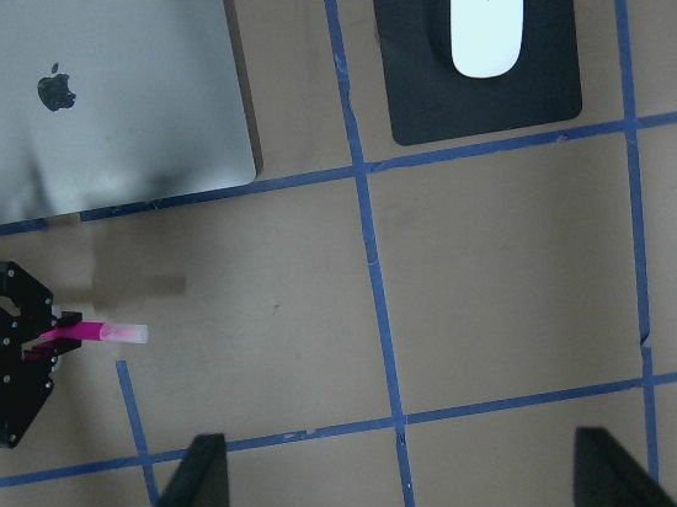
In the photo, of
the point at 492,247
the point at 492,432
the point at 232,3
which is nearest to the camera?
the point at 232,3

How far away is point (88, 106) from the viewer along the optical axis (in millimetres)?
476

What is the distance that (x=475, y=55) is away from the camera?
0.454m

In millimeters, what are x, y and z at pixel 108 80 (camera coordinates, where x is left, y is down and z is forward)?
(189, -143, 472)

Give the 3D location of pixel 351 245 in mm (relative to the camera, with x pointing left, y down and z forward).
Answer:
(-11, -7, 505)

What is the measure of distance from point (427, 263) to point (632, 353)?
211 millimetres

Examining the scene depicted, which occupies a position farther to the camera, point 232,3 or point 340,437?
point 340,437

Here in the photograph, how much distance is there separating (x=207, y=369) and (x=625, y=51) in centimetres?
45.8

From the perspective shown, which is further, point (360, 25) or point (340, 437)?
point (340, 437)

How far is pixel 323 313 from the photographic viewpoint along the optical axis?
1.704 ft

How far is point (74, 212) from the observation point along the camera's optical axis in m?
0.497

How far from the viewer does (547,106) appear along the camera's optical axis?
47.6 cm

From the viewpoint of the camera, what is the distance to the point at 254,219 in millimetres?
501

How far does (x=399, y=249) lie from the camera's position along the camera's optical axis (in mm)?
505

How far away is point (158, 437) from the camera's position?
54.7 centimetres

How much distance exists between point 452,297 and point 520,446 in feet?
0.540

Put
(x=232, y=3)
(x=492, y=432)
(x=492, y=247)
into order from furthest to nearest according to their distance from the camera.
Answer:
(x=492, y=432), (x=492, y=247), (x=232, y=3)

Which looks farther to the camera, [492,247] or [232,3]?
[492,247]

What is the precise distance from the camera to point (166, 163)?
0.486 m

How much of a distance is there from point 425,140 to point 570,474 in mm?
352

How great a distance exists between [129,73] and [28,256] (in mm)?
186

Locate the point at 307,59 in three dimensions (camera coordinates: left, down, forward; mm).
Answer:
(26, -161, 470)

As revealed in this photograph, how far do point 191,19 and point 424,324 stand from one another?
327 mm
